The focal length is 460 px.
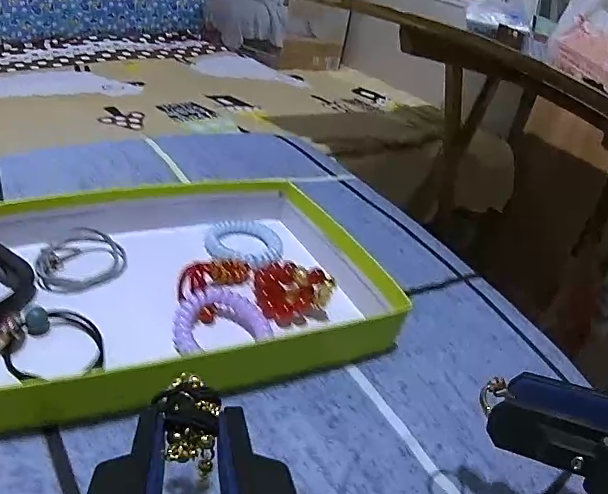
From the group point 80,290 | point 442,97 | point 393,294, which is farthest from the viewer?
point 442,97

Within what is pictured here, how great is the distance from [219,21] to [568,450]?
1550mm

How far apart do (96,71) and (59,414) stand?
40.78 inches

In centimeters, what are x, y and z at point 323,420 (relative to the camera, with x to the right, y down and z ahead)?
(1.1, 8.2, 20.8)

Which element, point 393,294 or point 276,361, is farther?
point 393,294

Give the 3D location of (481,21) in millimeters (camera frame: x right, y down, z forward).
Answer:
(380, -449, 797)

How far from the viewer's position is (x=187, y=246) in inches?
11.76

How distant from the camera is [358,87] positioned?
1.26 meters

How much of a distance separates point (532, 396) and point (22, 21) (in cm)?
145.2

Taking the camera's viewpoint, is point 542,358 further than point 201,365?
Yes

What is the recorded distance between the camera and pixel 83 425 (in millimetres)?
166

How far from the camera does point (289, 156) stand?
47.9 cm

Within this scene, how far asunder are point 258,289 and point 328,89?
1.02 metres

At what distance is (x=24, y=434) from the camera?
15.3cm

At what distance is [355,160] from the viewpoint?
764 mm

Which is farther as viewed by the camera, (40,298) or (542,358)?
(542,358)

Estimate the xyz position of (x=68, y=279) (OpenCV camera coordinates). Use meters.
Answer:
(-0.131, 0.016, 0.232)

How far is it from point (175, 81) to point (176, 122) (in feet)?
1.05

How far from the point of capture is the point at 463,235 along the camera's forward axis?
117.7cm

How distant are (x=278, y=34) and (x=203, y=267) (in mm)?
1172

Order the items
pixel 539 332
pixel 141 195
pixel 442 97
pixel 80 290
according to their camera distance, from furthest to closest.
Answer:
pixel 442 97, pixel 539 332, pixel 141 195, pixel 80 290

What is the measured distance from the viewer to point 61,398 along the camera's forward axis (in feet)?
0.51

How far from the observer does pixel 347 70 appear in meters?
1.46
